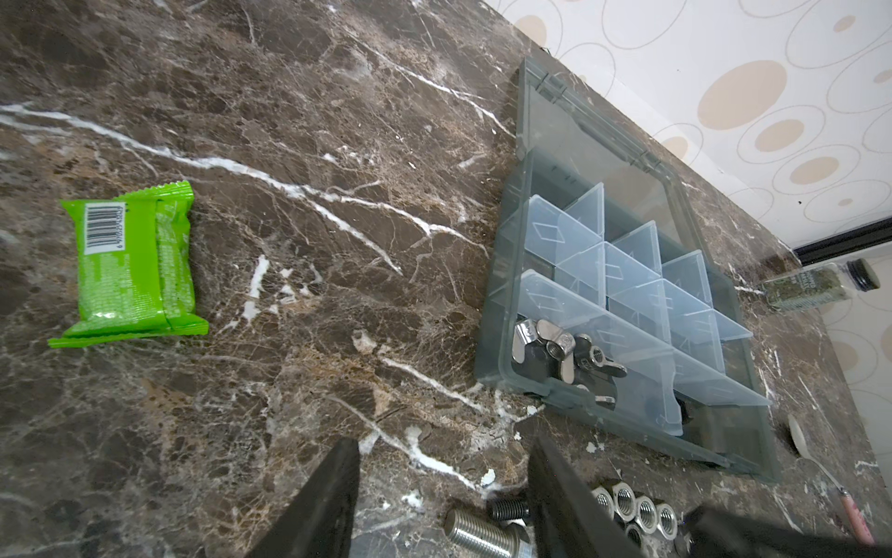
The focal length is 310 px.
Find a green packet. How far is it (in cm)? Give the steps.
Position in the image: (134, 277)
Edges: (114, 198), (128, 338)
Apparent size = sqrt((128 - 114)^2 + (338 - 198)^2) = 141 px
Actual size: about 6.6 cm
Distance = focal length * actual size / apparent size = 310 * 6.6 / 141 = 14.5 cm
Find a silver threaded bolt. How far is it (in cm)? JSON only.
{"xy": [472, 533], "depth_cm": 18.1}
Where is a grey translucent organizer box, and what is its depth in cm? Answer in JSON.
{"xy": [602, 266], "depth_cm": 25.0}
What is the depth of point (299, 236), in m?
0.210
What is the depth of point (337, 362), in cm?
19.4
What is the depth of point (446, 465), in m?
0.202
